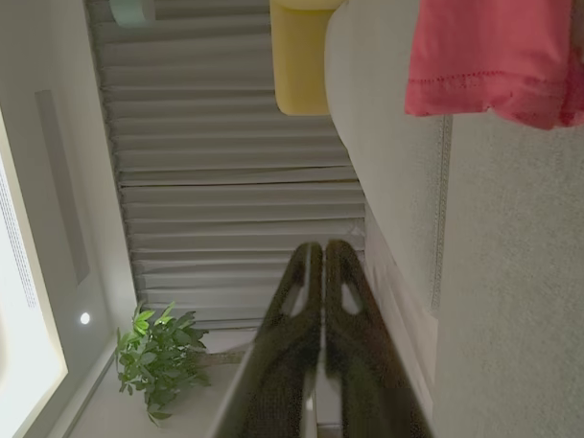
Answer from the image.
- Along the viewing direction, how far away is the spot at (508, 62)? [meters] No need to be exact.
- 0.17 meters
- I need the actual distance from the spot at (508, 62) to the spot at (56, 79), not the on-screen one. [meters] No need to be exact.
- 4.00 meters
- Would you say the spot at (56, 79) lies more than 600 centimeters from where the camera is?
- no
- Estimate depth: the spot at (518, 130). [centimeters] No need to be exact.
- 24 centimeters
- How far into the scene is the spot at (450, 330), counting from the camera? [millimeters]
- 389 millimeters
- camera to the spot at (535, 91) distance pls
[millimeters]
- 146 millimeters
